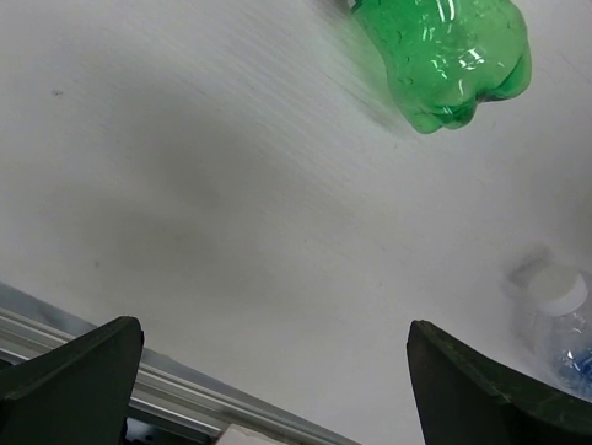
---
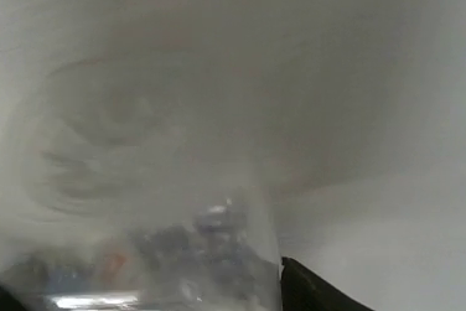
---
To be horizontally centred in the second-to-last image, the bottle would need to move left.
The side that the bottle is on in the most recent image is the left.
